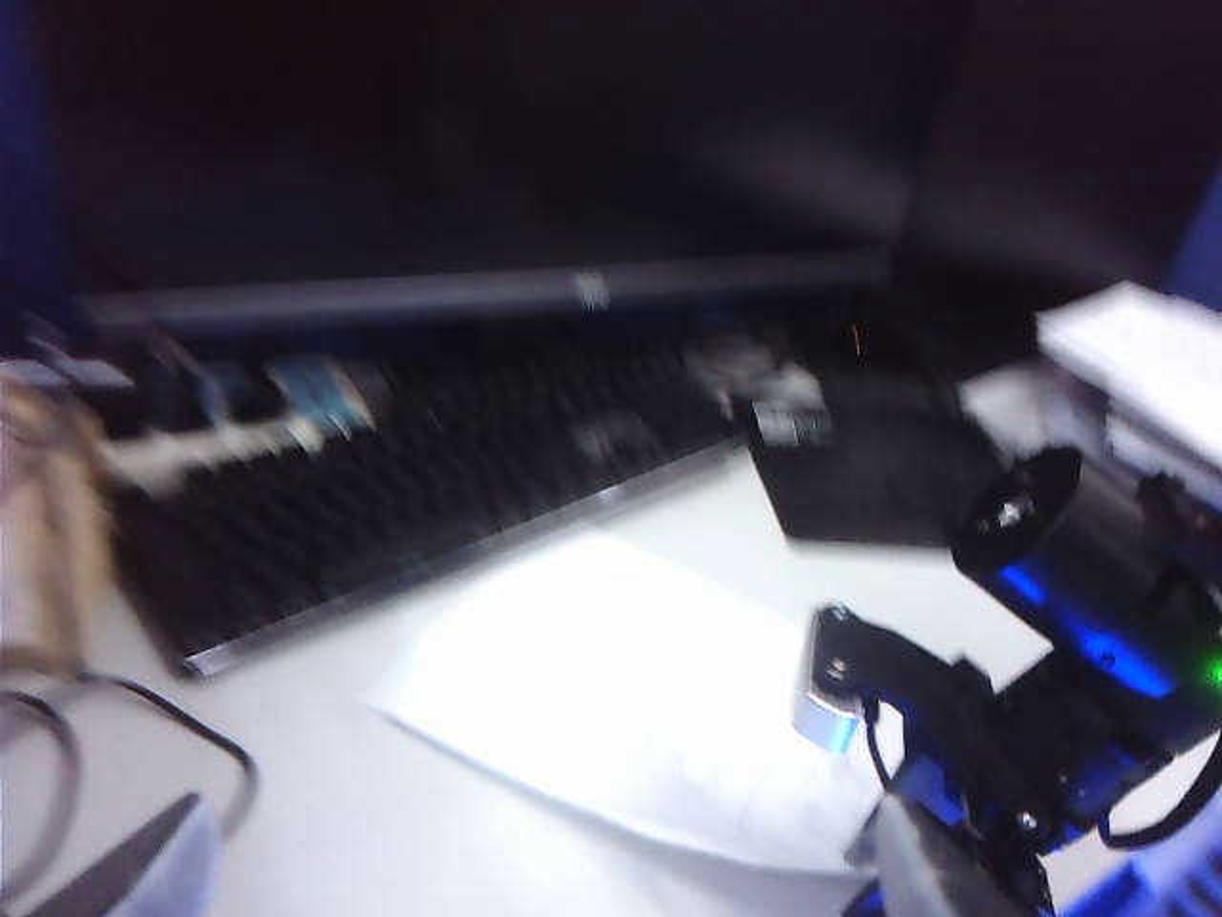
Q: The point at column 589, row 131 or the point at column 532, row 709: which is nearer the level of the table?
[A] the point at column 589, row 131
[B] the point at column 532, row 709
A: B
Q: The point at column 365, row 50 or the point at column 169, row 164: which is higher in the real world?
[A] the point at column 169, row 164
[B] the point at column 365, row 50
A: B
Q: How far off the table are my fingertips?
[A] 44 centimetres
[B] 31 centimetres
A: B
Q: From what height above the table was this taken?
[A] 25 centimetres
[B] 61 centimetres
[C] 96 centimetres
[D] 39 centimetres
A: D
